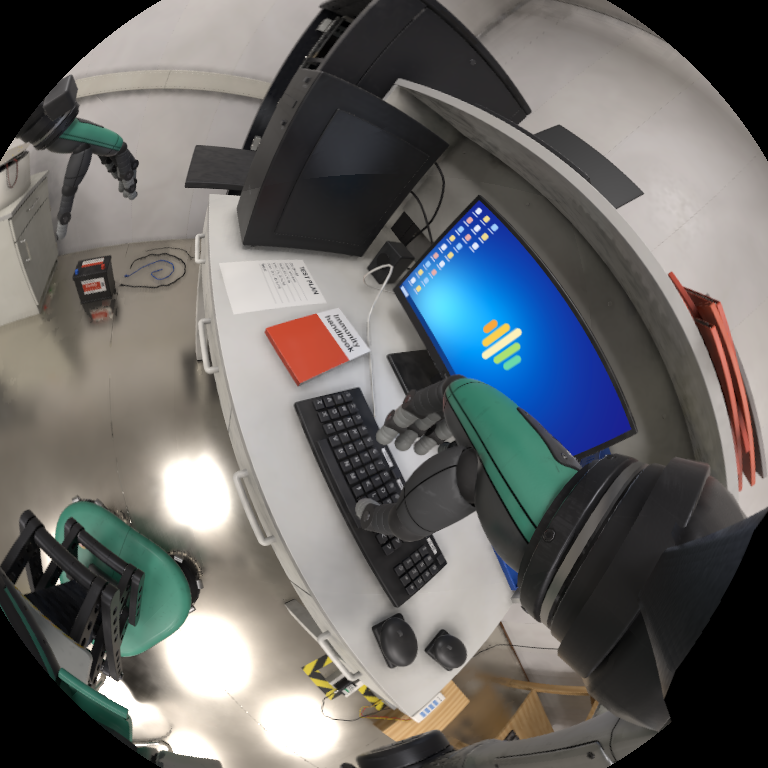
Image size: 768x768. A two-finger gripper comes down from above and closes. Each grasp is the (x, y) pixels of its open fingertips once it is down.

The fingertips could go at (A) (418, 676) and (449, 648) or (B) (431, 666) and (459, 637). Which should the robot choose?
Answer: B

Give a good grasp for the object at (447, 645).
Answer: [[430, 667], [455, 631]]

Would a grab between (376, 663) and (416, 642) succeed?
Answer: Yes

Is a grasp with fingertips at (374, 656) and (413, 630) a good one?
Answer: Yes

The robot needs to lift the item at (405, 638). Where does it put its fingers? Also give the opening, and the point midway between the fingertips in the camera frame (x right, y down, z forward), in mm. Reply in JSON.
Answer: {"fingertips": [[371, 652], [412, 625]], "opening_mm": 83, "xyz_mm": [14, 396, 282]}

